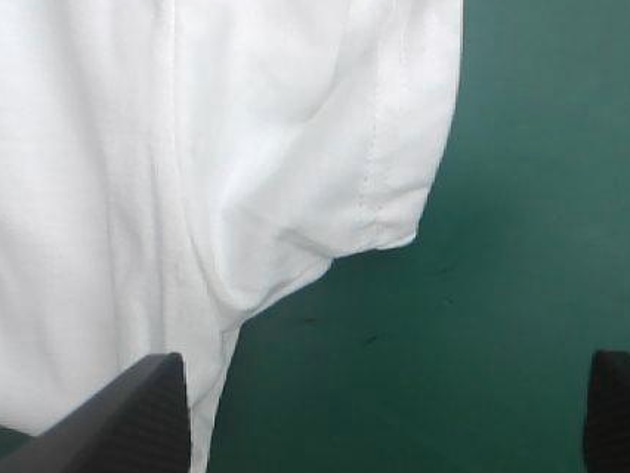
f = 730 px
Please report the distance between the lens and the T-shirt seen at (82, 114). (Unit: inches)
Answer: 8.1 inches or so.
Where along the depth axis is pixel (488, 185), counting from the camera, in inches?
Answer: I'd estimate 8.4 inches.
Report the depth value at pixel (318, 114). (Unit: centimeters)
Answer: The camera is 19.2 centimeters from pixel (318, 114).
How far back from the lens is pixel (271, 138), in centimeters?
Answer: It's roughly 19.4 centimeters from the lens.
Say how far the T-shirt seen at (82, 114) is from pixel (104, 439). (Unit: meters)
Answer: Close to 0.132 meters.
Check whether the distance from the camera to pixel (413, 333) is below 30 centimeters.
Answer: yes
